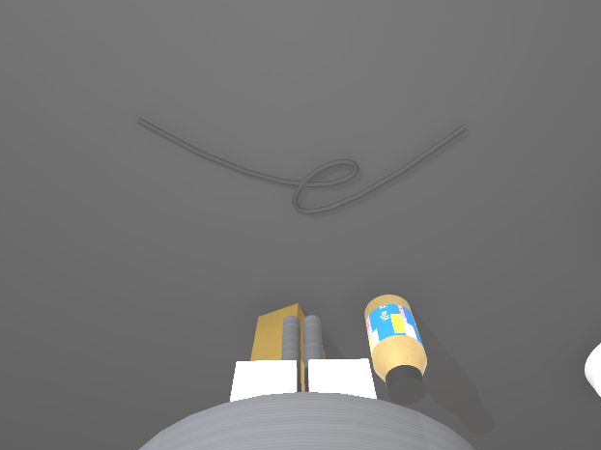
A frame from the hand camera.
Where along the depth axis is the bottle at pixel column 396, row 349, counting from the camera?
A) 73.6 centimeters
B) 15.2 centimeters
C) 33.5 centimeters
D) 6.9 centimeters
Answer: C
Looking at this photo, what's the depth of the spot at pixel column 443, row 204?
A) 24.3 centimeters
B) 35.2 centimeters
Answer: B
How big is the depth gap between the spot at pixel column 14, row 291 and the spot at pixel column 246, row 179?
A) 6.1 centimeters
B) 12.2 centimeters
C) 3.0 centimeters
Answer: A
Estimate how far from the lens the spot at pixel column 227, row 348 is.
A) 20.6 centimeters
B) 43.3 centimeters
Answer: B
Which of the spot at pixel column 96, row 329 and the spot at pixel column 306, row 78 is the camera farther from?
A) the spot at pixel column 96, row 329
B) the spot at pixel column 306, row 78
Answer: A
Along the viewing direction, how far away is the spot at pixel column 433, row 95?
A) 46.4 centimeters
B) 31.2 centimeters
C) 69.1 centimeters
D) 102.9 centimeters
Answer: B
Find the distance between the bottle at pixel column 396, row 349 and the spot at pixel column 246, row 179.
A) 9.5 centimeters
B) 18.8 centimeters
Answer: B
